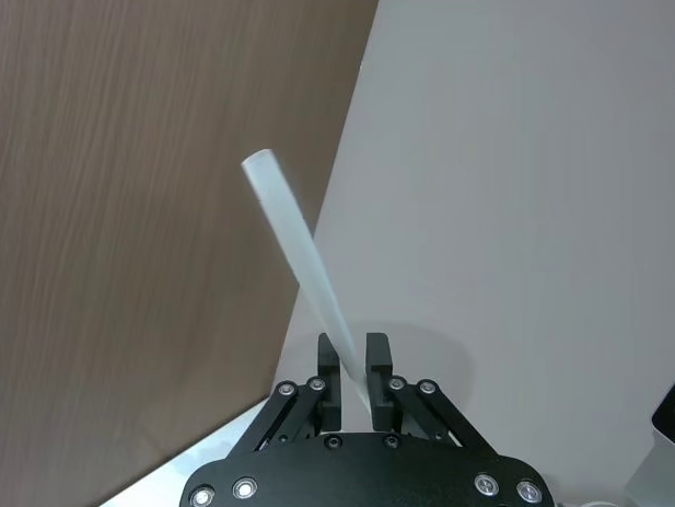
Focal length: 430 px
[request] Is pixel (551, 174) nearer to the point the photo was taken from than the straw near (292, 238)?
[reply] No.
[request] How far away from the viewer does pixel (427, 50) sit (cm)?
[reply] 69.7 centimetres.
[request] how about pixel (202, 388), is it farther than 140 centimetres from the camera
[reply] No.
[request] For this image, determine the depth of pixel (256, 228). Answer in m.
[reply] 0.615 metres.
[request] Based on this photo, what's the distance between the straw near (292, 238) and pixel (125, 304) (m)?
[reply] 0.354 metres.
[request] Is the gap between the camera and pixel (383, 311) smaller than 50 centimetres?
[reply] No.
